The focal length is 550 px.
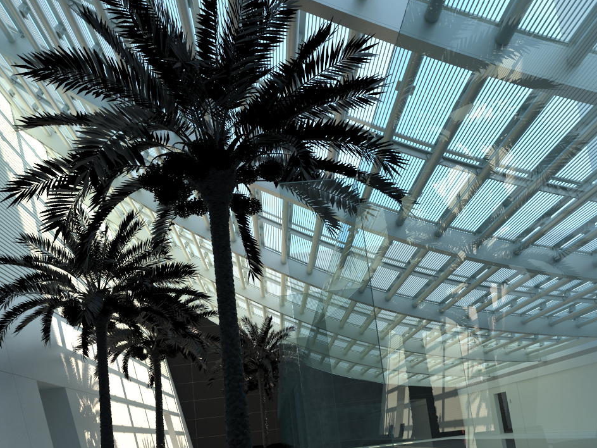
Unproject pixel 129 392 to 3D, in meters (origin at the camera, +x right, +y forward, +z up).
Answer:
(-7.24, 22.65, -7.10)

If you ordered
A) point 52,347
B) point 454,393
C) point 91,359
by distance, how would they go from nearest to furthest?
point 454,393 < point 52,347 < point 91,359

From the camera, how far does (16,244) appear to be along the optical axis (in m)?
16.1

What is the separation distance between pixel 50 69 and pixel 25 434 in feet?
30.7

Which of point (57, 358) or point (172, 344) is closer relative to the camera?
point (57, 358)

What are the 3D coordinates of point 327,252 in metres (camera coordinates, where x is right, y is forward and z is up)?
(0.19, 3.53, -0.18)

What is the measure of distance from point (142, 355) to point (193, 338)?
496 cm

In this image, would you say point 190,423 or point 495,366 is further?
point 190,423

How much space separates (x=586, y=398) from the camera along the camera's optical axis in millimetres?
1156

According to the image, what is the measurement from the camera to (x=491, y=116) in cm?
163

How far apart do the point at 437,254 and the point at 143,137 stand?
6.06 metres

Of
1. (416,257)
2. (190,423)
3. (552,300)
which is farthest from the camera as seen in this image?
(190,423)

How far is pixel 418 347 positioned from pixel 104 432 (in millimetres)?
10877

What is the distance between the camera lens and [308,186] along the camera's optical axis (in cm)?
370

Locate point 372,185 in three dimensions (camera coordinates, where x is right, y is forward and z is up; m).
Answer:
(0.42, 3.25, 0.21)

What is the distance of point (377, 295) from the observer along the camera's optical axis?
3.29m

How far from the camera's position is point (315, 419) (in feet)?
10.3

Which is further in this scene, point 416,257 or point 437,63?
point 416,257

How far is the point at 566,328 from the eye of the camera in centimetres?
124

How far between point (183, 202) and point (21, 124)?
52.2 ft

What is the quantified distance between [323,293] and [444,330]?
1.41m

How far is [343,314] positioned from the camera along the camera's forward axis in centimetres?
338

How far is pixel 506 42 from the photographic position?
1526mm
